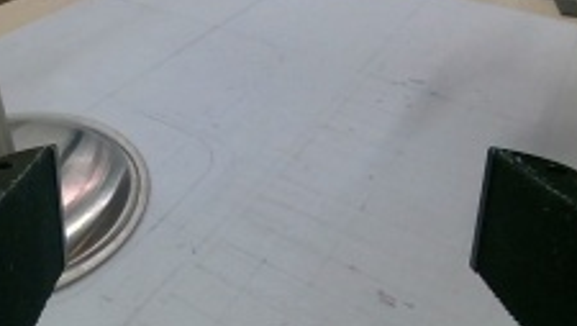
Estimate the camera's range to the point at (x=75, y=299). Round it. 9 inches
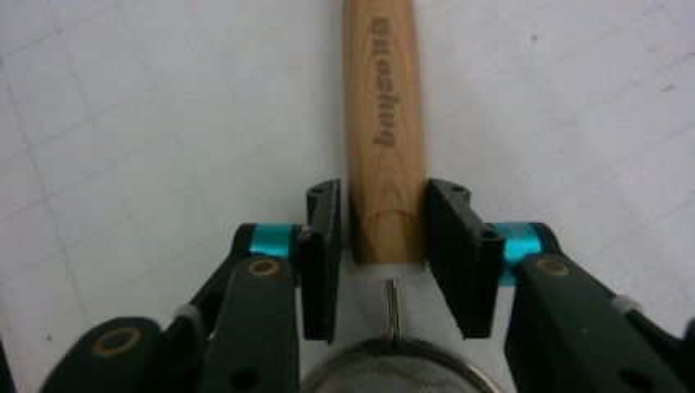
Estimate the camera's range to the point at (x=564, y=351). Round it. 2 inches
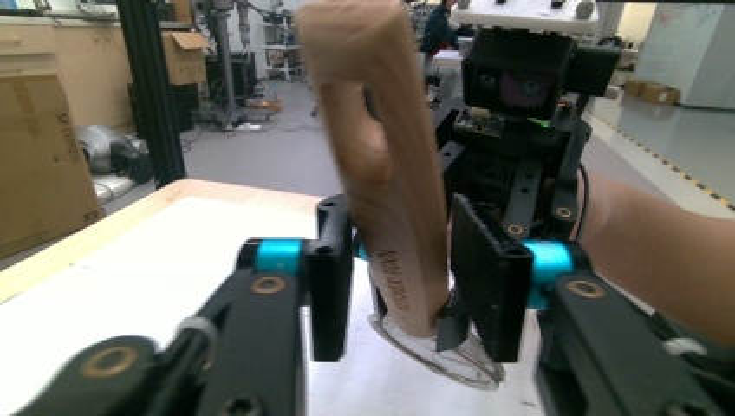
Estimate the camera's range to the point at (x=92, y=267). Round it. 16 inches
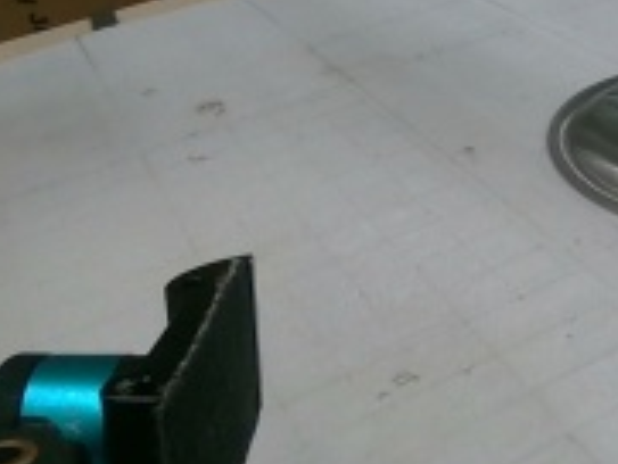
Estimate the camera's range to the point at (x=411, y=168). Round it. 14 inches
